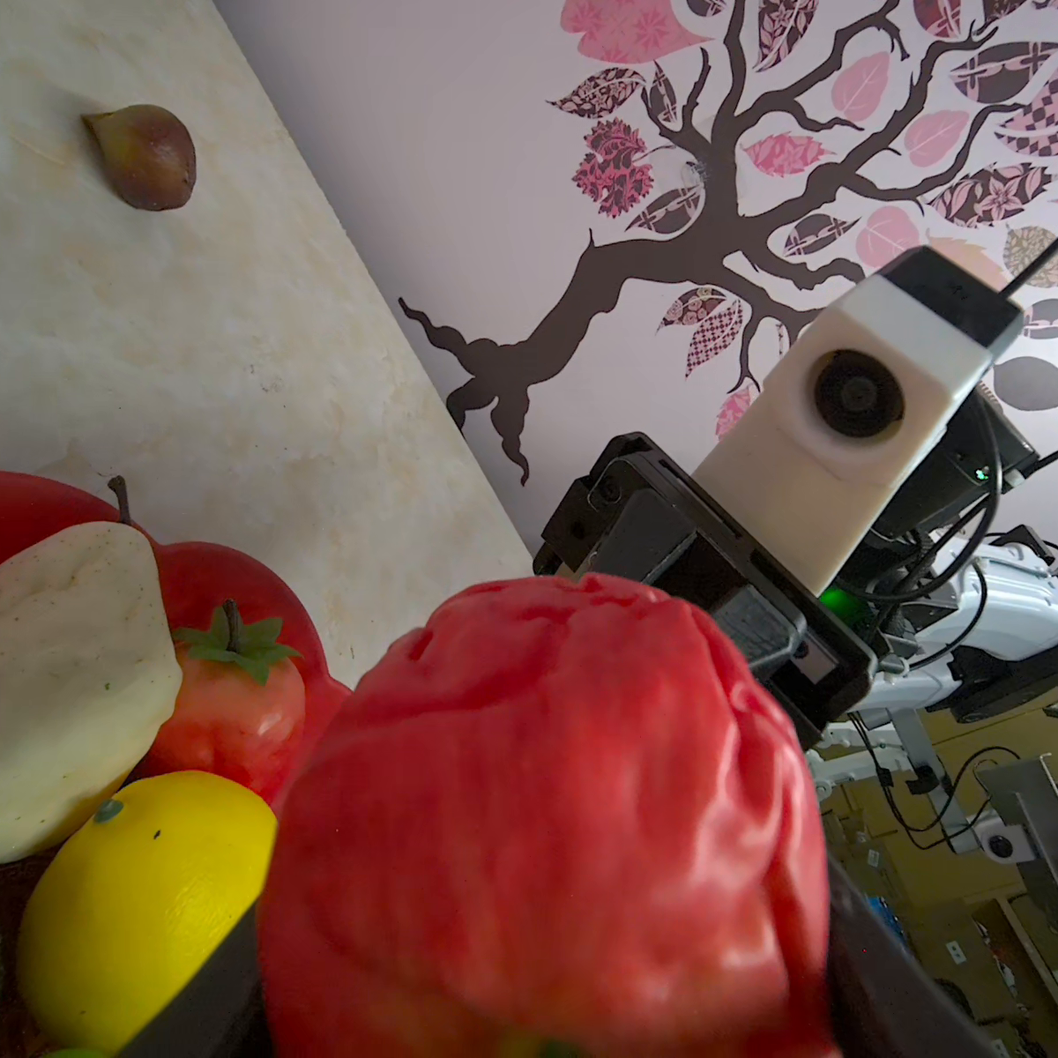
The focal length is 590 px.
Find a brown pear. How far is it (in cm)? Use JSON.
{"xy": [145, 145], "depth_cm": 33.2}
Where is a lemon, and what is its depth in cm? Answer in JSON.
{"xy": [152, 883], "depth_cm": 15.6}
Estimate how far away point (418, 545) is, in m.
0.497
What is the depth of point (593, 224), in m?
0.641
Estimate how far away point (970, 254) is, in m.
0.580
